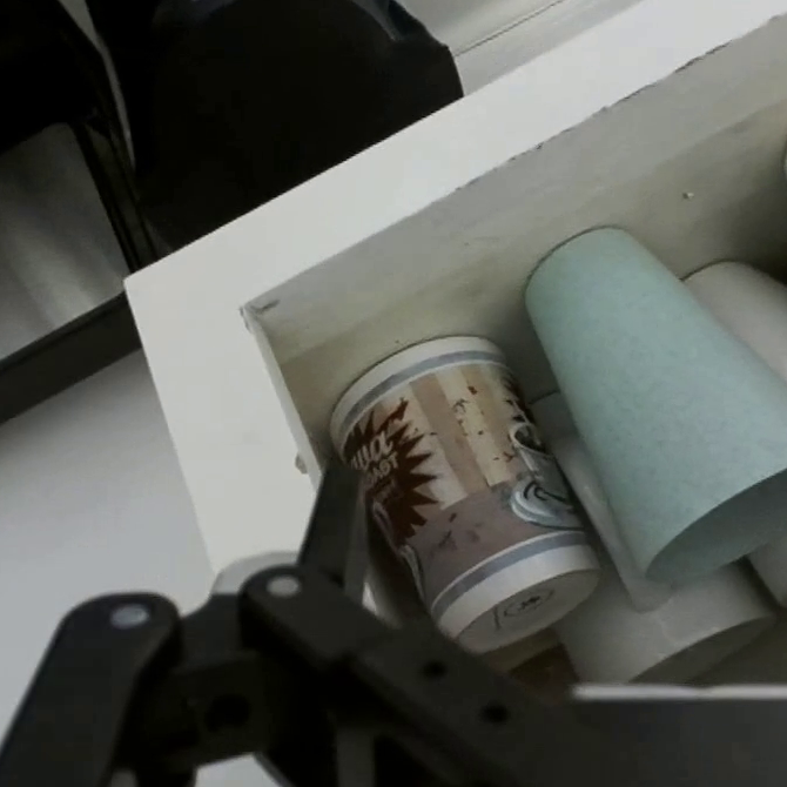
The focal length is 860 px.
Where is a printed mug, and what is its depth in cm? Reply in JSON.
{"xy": [466, 477], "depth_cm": 33.8}
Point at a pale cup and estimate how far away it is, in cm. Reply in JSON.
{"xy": [679, 384], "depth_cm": 30.3}
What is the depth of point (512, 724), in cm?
8.3
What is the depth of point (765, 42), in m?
0.308
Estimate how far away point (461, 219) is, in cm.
31.4
